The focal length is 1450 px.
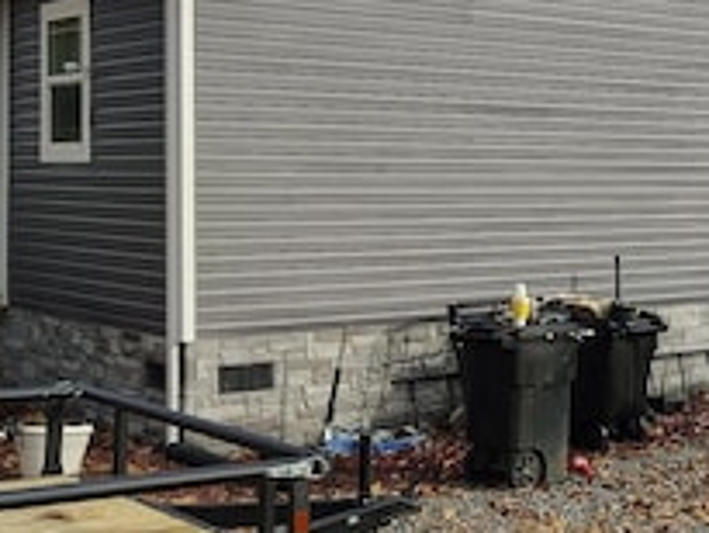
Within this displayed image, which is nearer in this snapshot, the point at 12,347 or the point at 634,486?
the point at 634,486

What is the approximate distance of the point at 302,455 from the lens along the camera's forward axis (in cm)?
419

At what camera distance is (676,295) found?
10.8 metres

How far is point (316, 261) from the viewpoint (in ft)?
31.0

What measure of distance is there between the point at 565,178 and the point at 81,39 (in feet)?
11.2

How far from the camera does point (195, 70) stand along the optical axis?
352 inches

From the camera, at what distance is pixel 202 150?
29.6 ft

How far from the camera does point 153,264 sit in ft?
30.4

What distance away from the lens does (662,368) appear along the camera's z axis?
35.1 feet

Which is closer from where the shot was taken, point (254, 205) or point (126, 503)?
point (126, 503)

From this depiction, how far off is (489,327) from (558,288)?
227 cm

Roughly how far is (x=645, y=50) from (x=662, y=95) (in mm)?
369

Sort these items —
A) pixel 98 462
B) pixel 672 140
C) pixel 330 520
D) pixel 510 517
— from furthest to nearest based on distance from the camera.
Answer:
1. pixel 672 140
2. pixel 98 462
3. pixel 510 517
4. pixel 330 520

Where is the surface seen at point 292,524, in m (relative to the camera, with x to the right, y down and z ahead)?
(-0.16, 0.70, 4.11)

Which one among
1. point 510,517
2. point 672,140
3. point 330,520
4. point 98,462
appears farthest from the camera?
point 672,140

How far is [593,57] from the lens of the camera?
10369 mm

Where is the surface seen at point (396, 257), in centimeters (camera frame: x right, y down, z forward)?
(28, -6, 975)

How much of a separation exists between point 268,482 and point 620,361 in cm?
512

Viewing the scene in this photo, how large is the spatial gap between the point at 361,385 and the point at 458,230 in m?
1.25

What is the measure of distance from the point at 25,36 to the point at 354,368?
352 centimetres

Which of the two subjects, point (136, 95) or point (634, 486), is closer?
point (634, 486)

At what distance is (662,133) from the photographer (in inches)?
422

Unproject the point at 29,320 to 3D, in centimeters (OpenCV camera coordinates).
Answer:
(-225, 37, 1097)
